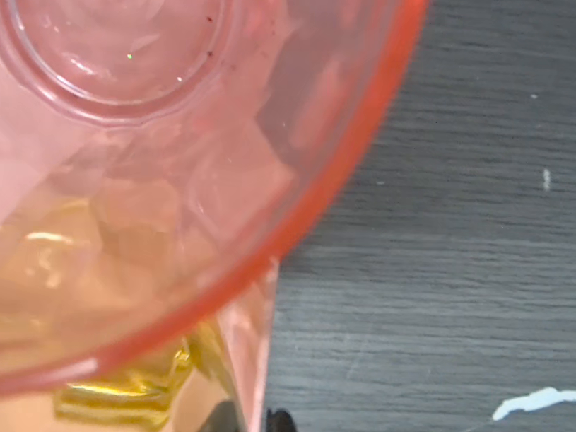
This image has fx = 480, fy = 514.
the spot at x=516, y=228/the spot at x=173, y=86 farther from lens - The spot at x=516, y=228.
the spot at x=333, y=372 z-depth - 155 millimetres.
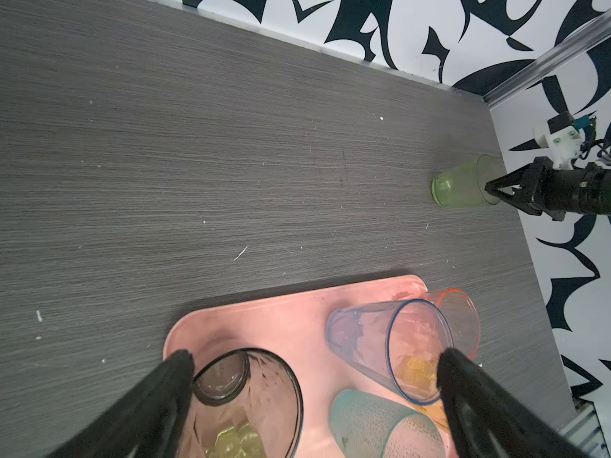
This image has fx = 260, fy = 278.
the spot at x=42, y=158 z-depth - 266 millimetres.
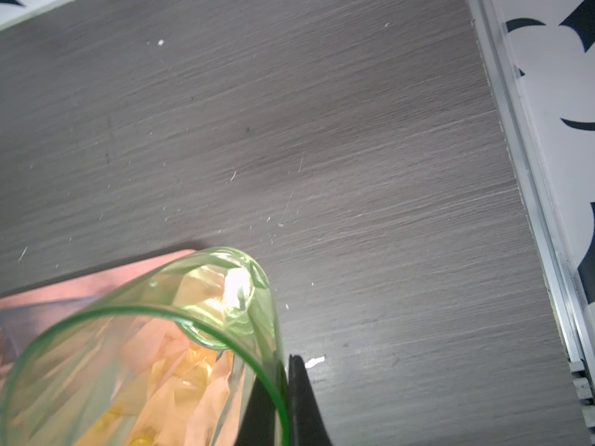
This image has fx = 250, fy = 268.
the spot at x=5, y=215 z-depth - 366 millimetres.
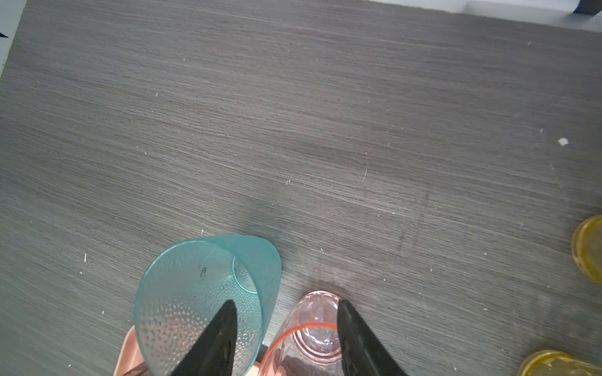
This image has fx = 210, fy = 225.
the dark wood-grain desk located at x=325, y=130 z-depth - 232 millimetres.
